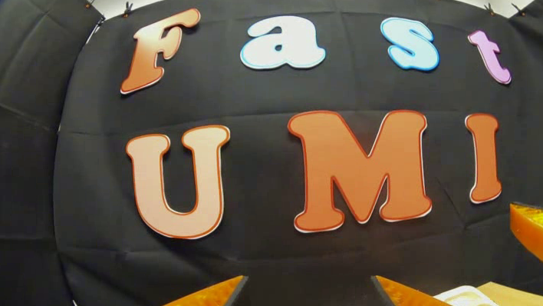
the spot at (478, 194) depth value ... 51.6 centimetres
real distance the spot at (259, 74) to the spot at (225, 13) ... 31.4 centimetres
the spot at (225, 13) distance from lens ... 68.4 centimetres
the spot at (232, 78) depth ... 63.9 centimetres
